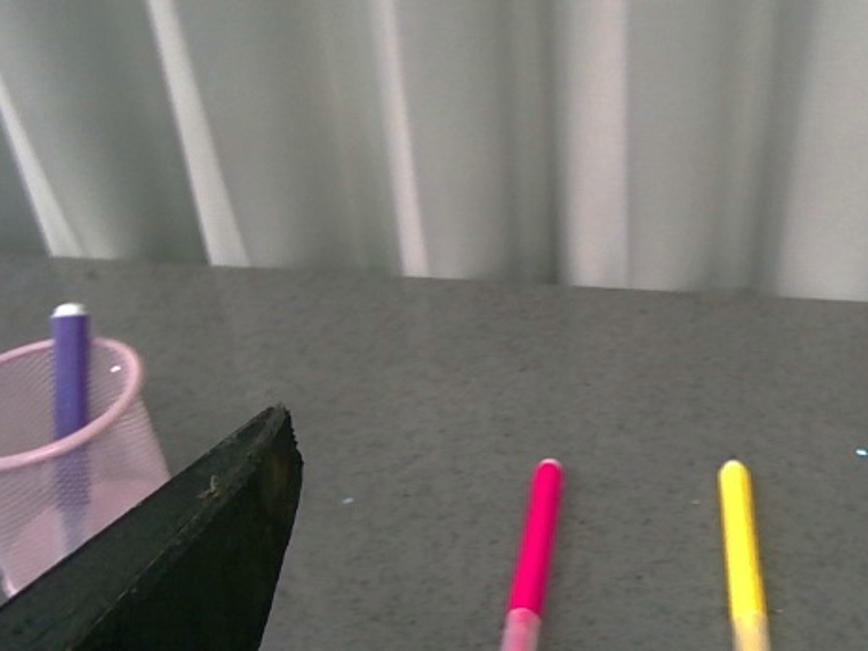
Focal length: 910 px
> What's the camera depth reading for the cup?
0.351 m
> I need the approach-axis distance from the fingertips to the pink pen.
0.213 m
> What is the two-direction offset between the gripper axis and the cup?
0.216 m to the left; 0.188 m down
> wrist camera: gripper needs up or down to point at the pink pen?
down
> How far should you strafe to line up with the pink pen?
0.022 m to the left
